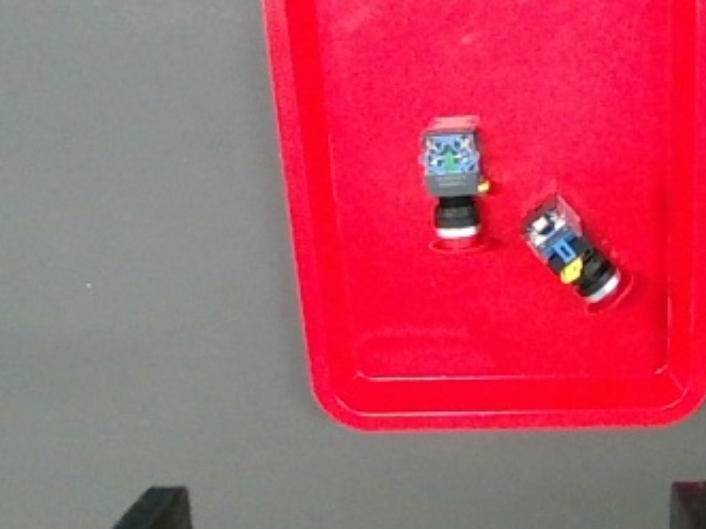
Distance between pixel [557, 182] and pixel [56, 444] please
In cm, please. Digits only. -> 42.3
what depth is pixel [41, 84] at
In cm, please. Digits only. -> 57.2
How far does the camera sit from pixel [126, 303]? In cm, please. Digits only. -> 61.3
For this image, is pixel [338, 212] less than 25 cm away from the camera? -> No
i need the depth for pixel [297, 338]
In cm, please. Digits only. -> 59.3
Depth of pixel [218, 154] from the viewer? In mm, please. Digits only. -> 561
